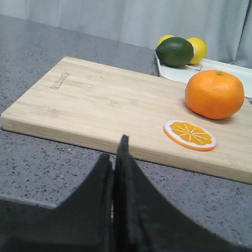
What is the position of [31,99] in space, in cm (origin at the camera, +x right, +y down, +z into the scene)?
(-10.5, -2.9, 28.3)

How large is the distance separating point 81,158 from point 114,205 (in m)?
0.131

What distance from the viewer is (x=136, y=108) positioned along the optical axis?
32.3cm

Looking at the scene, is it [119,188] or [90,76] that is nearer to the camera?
[119,188]

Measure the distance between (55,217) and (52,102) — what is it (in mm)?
235

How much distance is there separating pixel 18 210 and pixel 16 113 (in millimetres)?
103

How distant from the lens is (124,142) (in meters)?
0.132

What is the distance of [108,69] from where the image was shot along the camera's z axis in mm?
434

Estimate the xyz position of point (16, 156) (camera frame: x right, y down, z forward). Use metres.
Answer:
(-0.095, 0.026, 0.223)

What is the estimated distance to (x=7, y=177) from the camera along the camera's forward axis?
0.200 metres

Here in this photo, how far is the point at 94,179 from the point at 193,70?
0.570 meters

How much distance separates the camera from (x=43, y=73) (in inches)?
15.71

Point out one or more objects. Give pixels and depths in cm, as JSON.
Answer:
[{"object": "flat orange slice", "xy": [190, 134], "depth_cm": 28.4}]

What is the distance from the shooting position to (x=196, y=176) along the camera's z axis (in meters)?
0.255

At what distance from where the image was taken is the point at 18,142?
238 mm

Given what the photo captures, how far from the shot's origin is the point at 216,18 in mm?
711

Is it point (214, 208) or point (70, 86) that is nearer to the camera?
point (214, 208)
